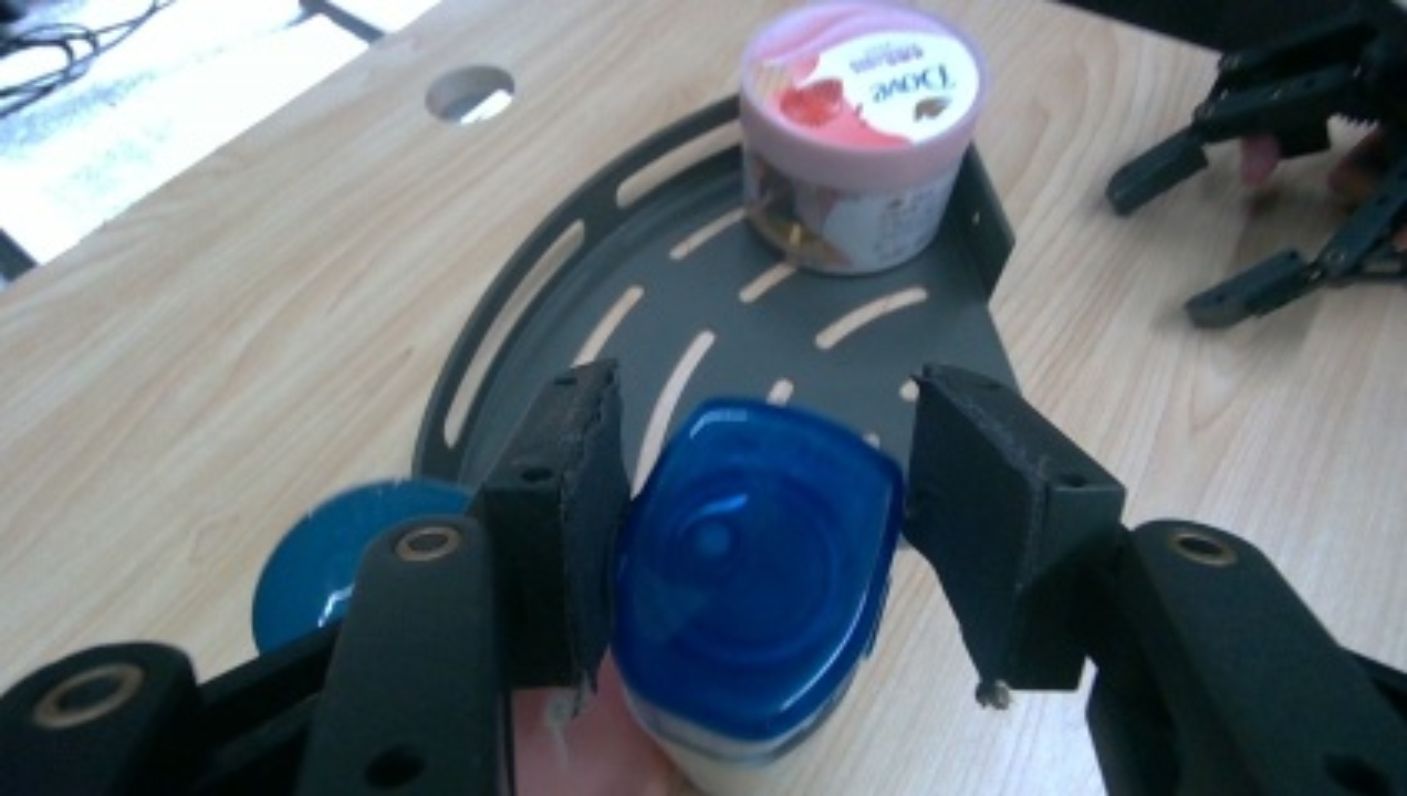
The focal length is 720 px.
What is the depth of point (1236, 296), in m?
0.276
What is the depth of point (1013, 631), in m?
0.079
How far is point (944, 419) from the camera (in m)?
0.097
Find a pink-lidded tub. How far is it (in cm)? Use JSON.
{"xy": [861, 71], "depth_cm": 27.9}
